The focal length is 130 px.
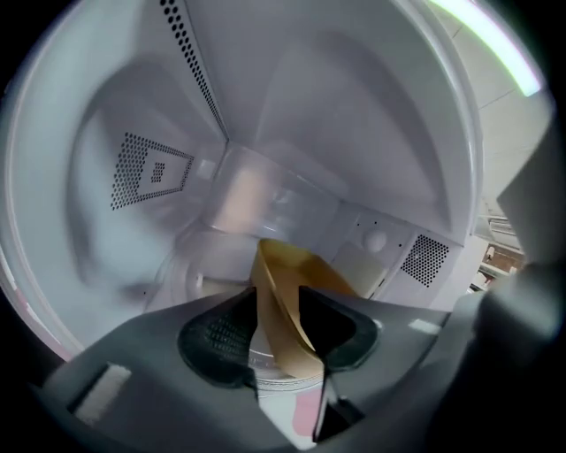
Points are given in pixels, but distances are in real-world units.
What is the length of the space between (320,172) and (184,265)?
0.761 ft

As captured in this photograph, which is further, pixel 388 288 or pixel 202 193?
pixel 202 193

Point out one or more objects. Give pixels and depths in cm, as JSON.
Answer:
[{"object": "container", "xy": [296, 264], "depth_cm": 20.3}]

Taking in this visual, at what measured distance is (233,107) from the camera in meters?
0.11

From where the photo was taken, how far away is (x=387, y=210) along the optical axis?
7.03 inches

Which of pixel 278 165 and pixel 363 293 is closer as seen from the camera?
pixel 363 293

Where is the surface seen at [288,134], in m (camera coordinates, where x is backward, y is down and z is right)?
(-0.141, -0.106, 0.010)

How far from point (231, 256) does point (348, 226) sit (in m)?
0.22

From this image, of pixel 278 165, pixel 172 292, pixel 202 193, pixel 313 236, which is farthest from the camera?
pixel 313 236

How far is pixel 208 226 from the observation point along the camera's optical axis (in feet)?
0.79

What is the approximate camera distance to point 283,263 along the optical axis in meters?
0.20

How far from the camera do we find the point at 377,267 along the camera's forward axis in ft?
0.57

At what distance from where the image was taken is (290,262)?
19.9cm

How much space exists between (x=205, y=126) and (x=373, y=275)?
0.974ft

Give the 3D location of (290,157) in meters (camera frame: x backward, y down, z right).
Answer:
(-0.201, -0.108, 0.016)

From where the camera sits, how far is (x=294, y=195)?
11.01 inches

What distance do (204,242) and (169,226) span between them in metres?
0.06

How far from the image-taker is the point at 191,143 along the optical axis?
12.9 cm
